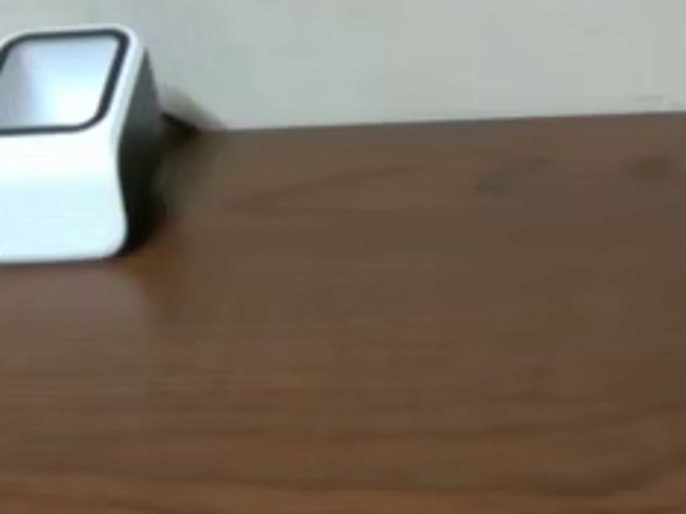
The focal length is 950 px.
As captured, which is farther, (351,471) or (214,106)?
(214,106)

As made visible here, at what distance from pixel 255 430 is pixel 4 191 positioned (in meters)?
0.197

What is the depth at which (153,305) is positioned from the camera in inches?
18.17

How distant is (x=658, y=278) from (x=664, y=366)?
65 mm

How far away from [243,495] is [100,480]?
0.056 m

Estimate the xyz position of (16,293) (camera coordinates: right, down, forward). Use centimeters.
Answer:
(-15.7, 1.8, 48.5)

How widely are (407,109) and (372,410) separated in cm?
28.4

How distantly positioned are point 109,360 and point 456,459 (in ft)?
0.546

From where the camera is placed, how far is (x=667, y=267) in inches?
17.08

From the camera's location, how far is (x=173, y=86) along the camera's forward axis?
2.048ft

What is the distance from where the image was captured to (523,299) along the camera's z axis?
0.425m

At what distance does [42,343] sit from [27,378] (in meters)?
0.025

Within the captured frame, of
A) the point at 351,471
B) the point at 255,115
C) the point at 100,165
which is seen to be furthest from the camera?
the point at 255,115

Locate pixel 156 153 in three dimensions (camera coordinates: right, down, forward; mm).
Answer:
(-104, -59, 562)

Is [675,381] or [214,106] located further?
[214,106]

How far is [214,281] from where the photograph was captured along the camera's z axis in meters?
0.471

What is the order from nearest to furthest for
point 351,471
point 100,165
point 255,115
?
point 351,471
point 100,165
point 255,115

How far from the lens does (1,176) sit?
0.481 metres

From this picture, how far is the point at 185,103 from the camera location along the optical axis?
62.9cm

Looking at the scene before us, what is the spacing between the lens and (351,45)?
593 millimetres

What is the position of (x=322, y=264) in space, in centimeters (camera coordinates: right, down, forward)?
(-0.8, 0.4, 47.5)

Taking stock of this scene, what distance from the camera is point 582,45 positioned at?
0.572 m

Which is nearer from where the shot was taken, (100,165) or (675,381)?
(675,381)
